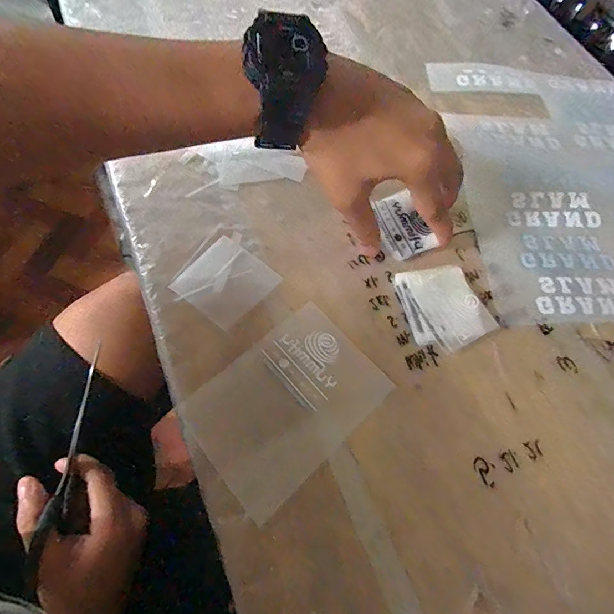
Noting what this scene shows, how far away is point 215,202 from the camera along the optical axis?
305mm

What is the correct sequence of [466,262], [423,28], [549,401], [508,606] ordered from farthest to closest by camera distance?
[423,28] > [466,262] > [549,401] > [508,606]

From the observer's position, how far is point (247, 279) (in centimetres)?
27.8

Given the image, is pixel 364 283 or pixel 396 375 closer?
pixel 396 375

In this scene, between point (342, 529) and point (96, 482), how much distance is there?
0.667 feet

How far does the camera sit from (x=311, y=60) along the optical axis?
20.1cm

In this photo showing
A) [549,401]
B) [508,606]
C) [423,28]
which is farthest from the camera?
[423,28]

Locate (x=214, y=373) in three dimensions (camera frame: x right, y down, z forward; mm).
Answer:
(-59, 43, 246)

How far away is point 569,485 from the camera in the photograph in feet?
0.814

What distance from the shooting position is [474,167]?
1.141 ft

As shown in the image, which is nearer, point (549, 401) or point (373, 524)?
point (373, 524)

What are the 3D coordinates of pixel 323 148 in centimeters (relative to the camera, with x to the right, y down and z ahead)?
(1.0, -9.6, 23.3)

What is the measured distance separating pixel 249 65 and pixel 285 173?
0.447 ft

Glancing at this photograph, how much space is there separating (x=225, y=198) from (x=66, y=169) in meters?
0.108

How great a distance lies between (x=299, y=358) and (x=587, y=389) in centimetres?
20.9

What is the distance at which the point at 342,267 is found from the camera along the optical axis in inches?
11.71

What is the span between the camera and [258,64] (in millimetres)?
196

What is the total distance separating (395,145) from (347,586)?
0.254m

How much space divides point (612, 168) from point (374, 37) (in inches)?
10.95

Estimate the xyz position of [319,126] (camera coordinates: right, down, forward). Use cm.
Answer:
(0.7, -10.5, 22.2)

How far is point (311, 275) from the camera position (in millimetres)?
290

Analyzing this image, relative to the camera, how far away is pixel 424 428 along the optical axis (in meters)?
0.252

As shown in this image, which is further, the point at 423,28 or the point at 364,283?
the point at 423,28
